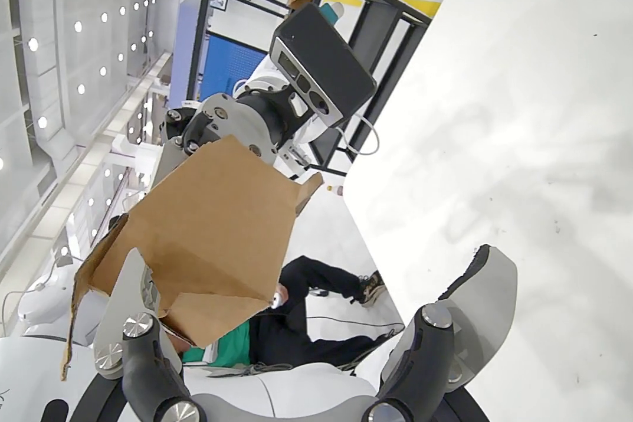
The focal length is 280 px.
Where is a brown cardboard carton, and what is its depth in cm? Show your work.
Position in the image: (212, 230)
Edge pixels: (119, 220), (276, 287)
Size in the image = √((276 − 119)² + (287 − 220)²) = 171 px
True size ≈ 8.6 cm
Depth = focal length × true size / size in the image = 280 × 8.6 / 171 = 14.1 cm
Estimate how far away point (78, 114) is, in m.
4.405
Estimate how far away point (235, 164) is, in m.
0.176
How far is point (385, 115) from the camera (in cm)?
56.5
